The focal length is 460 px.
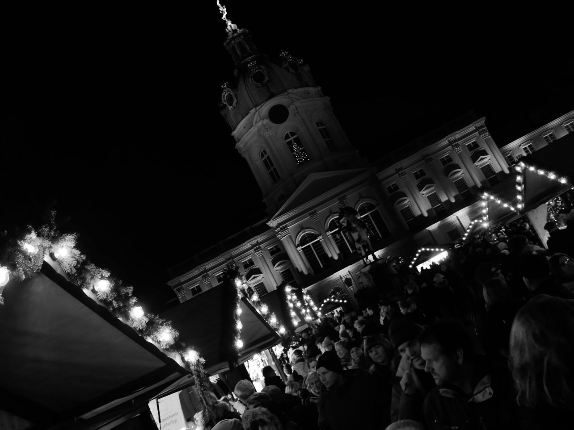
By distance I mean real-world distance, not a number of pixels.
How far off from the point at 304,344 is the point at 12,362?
13286 millimetres

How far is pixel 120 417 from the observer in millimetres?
5058

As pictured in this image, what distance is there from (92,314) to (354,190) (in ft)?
141

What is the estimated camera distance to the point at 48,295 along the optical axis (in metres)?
3.78

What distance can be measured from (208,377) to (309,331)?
12809 millimetres

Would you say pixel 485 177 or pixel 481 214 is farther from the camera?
pixel 485 177

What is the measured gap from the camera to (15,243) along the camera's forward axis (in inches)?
129

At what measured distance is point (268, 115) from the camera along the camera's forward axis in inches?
1906

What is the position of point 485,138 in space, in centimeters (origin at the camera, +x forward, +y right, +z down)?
(4793, 2045, -789)

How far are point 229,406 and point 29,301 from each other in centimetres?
338

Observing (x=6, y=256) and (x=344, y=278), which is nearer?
(x=6, y=256)

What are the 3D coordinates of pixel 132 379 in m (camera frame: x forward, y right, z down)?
(5.38, -1.82, 1.94)

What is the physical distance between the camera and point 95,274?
4274 mm

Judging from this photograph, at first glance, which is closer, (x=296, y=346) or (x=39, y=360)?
(x=39, y=360)

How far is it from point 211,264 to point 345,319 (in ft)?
111

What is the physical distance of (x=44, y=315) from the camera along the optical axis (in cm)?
382

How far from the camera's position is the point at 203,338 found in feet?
23.8

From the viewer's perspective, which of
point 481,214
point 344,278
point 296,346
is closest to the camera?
point 296,346

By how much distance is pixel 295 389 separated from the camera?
8349 millimetres

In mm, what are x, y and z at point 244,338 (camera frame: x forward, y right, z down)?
(10575, -985, 2852)

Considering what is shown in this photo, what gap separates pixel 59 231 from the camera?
388cm

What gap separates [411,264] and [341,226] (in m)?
4.96

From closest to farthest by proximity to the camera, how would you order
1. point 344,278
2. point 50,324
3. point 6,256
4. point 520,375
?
point 520,375
point 6,256
point 50,324
point 344,278
